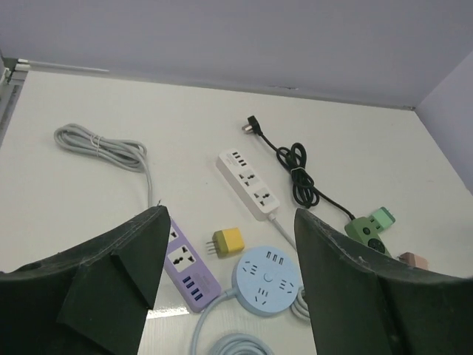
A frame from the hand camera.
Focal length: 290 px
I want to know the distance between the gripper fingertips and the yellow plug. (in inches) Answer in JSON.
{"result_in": 13.7}
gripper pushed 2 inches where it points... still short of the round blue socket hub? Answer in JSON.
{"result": true}
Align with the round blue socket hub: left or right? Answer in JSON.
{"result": "right"}
